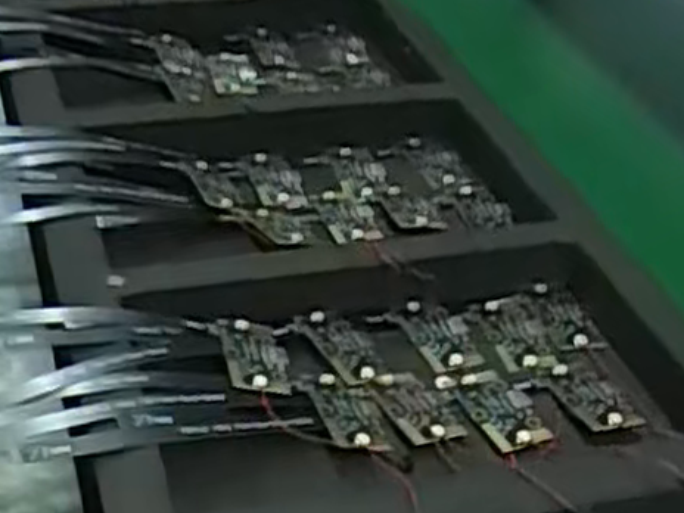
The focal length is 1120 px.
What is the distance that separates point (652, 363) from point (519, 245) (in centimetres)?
6.8

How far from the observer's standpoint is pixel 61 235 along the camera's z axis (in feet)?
1.387

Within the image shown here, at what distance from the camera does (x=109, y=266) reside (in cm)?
40.2

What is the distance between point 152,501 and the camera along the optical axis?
0.315 meters

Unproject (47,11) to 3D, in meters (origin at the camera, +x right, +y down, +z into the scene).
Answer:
(-0.151, -0.126, 0.568)

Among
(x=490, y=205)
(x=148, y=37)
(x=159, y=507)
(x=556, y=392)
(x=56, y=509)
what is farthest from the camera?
(x=148, y=37)

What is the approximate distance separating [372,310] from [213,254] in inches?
2.53

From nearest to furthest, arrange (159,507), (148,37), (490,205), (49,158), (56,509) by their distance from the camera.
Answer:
(159,507)
(56,509)
(49,158)
(490,205)
(148,37)

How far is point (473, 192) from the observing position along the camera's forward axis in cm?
51.2

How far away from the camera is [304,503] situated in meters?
0.328

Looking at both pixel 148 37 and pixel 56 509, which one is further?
pixel 148 37

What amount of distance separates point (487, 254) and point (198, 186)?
127 millimetres

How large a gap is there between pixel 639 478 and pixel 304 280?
13.7 cm

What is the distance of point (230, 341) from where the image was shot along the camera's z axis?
0.391 metres

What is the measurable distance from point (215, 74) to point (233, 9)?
0.051 m

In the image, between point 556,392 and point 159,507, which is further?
point 556,392

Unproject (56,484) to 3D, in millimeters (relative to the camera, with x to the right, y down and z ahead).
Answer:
(-92, 74, 354)

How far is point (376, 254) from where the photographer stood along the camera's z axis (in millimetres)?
427

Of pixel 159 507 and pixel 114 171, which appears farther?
pixel 114 171

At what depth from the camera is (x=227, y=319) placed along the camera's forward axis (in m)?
0.397

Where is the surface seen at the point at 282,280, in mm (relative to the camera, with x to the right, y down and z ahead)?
(-22, 9, 411)

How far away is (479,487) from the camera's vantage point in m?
0.343

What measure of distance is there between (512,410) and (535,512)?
67 mm
